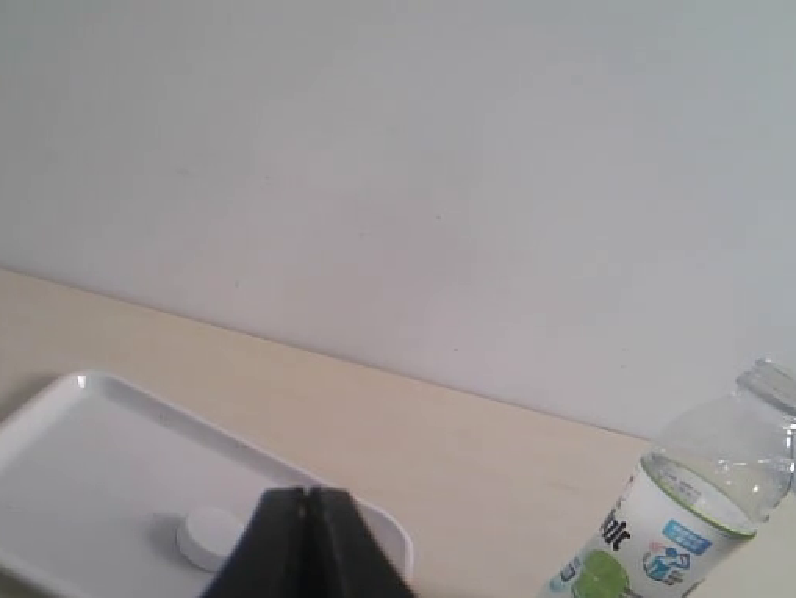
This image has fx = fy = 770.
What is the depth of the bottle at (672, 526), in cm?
40.7
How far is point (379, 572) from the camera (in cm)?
9.1
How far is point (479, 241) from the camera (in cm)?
71.5
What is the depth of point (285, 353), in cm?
71.2
